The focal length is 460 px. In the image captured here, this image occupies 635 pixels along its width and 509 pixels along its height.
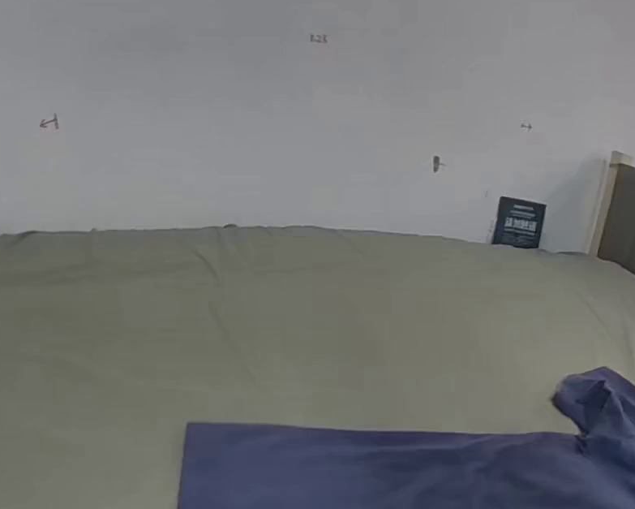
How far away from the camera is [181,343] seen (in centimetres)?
52.1

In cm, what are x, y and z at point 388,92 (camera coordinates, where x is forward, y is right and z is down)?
(117.6, 19.1, -42.4)

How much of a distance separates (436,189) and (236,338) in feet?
2.94

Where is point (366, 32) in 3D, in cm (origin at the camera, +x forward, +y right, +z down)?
(112.0, 14.0, -57.1)

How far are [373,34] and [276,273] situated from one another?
727mm

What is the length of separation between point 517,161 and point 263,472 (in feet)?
4.08

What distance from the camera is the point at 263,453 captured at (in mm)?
362

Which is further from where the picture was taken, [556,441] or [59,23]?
[59,23]

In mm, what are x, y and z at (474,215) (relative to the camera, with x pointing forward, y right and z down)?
(1326, 456, -130)

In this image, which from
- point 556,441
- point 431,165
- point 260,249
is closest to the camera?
point 556,441

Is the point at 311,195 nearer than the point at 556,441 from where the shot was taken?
No

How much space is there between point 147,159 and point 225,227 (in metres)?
0.27

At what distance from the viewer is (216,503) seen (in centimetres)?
30.1

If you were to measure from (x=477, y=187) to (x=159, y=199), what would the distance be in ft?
2.84

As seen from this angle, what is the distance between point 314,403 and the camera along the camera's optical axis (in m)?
0.44

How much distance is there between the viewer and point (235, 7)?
1.04 meters

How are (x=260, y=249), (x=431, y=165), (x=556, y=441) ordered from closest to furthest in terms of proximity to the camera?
(x=556, y=441), (x=260, y=249), (x=431, y=165)

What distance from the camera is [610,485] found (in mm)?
370

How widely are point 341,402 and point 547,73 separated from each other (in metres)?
1.25

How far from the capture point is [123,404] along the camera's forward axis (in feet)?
1.31

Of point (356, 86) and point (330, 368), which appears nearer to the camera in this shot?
point (330, 368)

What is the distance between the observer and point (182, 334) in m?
0.54

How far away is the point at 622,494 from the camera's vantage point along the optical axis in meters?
0.36
